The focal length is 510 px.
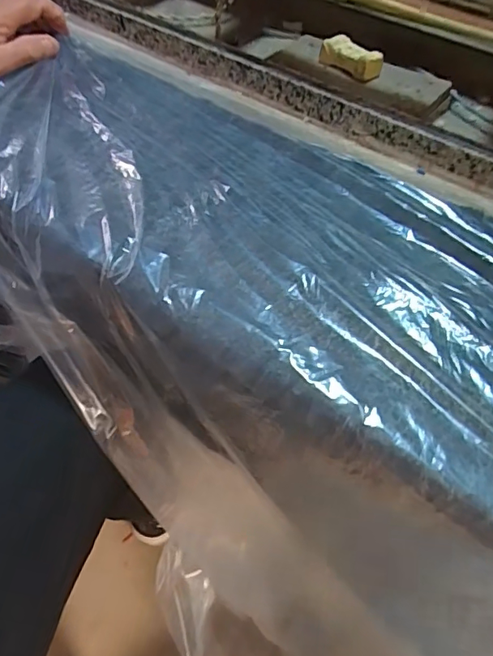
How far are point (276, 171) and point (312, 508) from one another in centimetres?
23.8

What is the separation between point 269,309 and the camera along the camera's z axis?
298 mm

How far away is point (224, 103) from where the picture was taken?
16.84 inches

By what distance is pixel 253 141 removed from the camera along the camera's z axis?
1.294 ft

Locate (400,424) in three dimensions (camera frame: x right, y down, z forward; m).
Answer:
(0.078, 0.049, 0.258)

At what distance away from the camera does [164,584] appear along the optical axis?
0.691 metres

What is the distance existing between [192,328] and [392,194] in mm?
172

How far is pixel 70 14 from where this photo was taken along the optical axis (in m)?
0.490

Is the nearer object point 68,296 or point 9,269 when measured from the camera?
point 68,296

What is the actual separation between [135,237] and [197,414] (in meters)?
0.129

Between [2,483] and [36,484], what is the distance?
0.026m

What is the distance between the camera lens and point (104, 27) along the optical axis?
19.13 inches

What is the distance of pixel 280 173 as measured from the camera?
0.369 m

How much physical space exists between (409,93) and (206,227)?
208mm

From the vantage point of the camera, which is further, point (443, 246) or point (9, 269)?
point (9, 269)

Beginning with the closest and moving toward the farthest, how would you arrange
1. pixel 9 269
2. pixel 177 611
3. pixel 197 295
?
pixel 197 295
pixel 9 269
pixel 177 611

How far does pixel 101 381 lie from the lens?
0.397m

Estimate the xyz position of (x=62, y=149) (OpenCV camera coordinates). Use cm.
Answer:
(-13.7, -13.3, 38.0)

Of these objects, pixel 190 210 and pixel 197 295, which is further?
pixel 190 210

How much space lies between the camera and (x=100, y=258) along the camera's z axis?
0.325 meters

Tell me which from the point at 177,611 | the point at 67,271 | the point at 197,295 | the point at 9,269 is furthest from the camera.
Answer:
the point at 177,611

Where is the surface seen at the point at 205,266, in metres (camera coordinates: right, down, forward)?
(-0.025, -0.038, 0.317)

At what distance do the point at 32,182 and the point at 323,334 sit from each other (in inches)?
9.21
